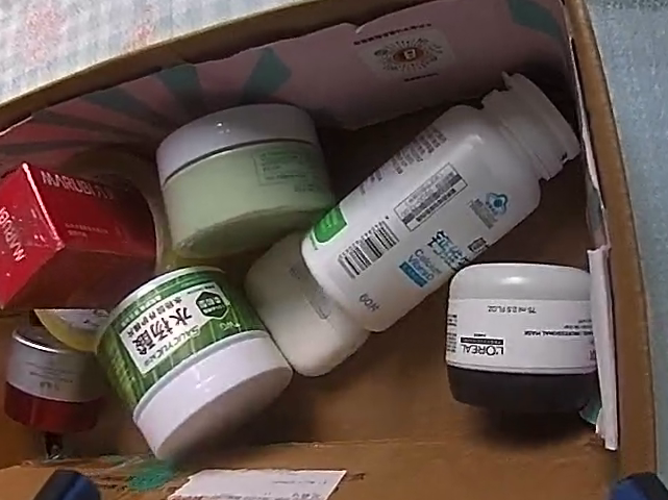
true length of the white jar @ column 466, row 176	0.105 m.
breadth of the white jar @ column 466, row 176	0.046 m.
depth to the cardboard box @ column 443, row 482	0.209 m.
